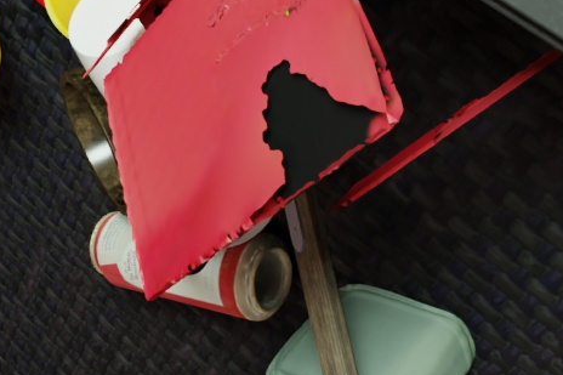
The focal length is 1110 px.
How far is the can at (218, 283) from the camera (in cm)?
88.9
